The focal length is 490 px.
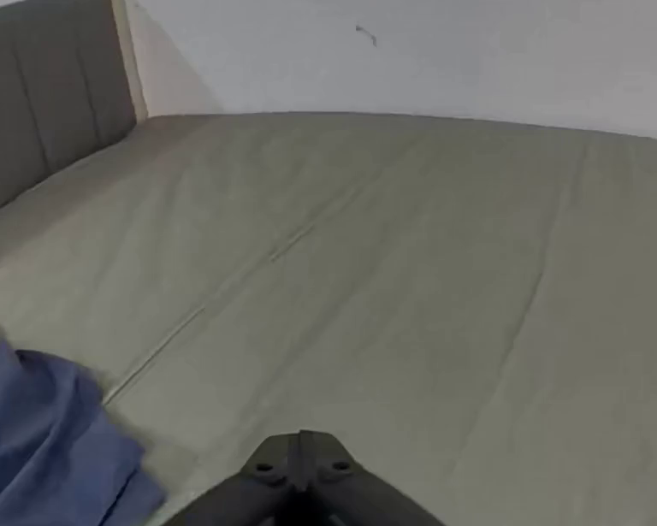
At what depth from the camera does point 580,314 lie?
0.423 m

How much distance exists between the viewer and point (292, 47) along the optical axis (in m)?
0.952

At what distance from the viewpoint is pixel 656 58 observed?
72.6 centimetres

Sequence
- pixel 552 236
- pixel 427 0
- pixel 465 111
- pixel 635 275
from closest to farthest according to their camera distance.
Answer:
pixel 635 275 < pixel 552 236 < pixel 427 0 < pixel 465 111

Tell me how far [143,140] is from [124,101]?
17.1 cm

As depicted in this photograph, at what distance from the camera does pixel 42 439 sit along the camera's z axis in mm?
335

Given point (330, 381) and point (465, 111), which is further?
point (465, 111)

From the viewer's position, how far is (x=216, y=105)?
1086 millimetres

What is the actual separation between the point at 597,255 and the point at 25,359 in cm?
61.1

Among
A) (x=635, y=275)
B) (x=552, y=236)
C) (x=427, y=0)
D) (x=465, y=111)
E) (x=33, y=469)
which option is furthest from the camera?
(x=465, y=111)

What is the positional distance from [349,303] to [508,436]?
20.0 centimetres

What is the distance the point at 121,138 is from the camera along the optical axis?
1049 millimetres

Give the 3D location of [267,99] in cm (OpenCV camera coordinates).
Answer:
(-13.4, -36.5, 103.9)

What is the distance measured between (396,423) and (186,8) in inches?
39.30

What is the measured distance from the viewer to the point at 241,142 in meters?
0.881

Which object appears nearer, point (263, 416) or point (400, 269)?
point (263, 416)

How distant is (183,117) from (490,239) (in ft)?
2.681

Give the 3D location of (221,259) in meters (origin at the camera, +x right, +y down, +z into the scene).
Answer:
(-0.121, -0.004, 0.546)

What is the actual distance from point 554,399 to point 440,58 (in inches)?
28.65

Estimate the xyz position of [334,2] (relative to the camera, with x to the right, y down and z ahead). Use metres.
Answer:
(0.019, -0.513, 0.873)

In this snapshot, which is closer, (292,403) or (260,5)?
(292,403)

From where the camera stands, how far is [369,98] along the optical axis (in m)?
0.965

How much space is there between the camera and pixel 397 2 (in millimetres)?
837
